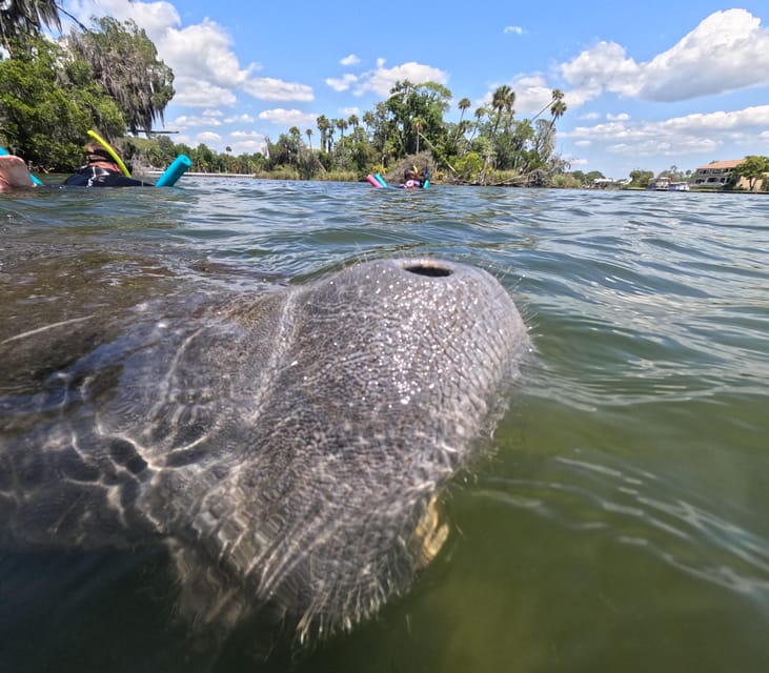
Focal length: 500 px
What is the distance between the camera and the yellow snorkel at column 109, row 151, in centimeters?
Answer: It's about 325.9 cm away.
